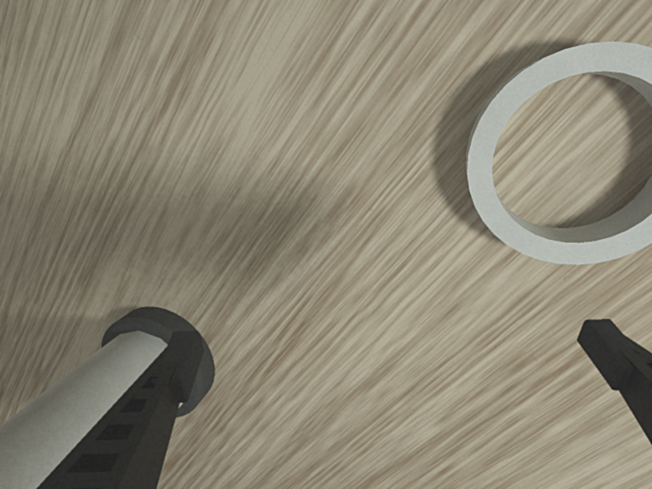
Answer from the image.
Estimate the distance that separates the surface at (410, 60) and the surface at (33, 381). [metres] 0.428
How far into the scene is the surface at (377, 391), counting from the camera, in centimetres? 28.8
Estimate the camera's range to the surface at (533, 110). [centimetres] 20.6
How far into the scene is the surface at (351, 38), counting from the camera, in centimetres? 21.9
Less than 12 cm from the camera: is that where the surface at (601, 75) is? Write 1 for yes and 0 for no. 0
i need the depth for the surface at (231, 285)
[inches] 11.5
